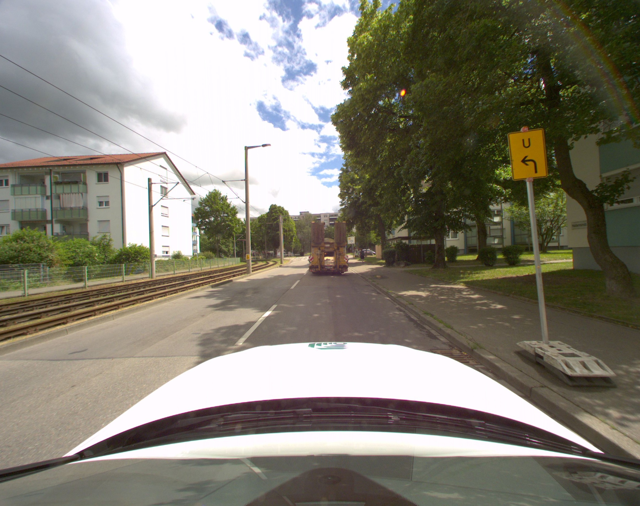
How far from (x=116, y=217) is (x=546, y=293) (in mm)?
35787

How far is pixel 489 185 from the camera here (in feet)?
39.6

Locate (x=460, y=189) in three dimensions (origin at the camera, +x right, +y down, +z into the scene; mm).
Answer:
(4576, -2074, 8066)

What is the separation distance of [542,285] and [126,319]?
451 inches

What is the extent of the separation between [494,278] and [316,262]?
30.3 ft

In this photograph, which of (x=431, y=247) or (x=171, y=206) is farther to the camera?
(x=171, y=206)

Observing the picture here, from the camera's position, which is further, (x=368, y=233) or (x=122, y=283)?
(x=368, y=233)

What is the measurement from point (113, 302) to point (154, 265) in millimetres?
10502

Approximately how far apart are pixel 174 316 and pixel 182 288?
6110 mm

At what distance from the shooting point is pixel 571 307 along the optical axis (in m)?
5.04

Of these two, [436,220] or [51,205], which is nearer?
[436,220]

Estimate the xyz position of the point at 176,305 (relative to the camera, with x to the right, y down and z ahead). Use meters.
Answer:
(-4.49, 1.60, 7.29)

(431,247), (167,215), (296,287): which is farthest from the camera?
(167,215)

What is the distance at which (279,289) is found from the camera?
33.0 ft

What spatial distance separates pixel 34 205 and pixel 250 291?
113 ft

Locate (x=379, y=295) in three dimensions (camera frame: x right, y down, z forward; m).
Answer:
(1.92, 1.52, 8.39)

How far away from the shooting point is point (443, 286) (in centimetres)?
891

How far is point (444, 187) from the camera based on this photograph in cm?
847

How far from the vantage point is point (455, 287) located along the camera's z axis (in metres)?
8.49

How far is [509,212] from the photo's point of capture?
31968 mm

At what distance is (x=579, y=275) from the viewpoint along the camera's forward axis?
28.2 ft

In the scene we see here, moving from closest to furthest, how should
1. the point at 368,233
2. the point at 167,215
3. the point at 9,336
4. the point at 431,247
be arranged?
the point at 9,336 → the point at 431,247 → the point at 167,215 → the point at 368,233

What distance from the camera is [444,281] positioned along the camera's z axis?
10.2 metres
